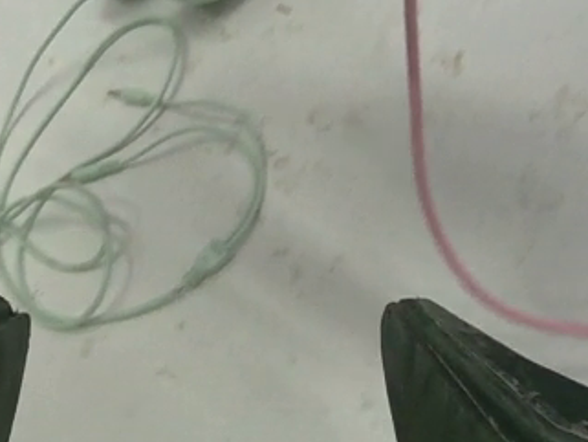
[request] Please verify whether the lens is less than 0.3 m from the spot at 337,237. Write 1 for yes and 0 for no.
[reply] 0
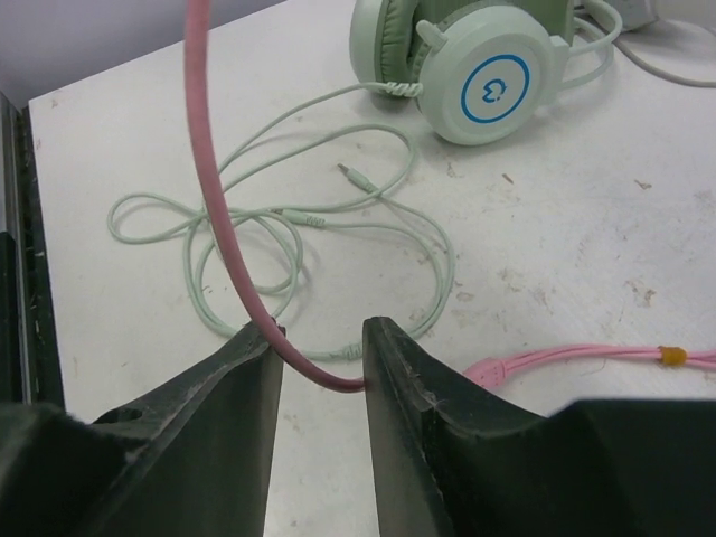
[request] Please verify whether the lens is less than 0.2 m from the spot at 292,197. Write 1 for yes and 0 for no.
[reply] 0
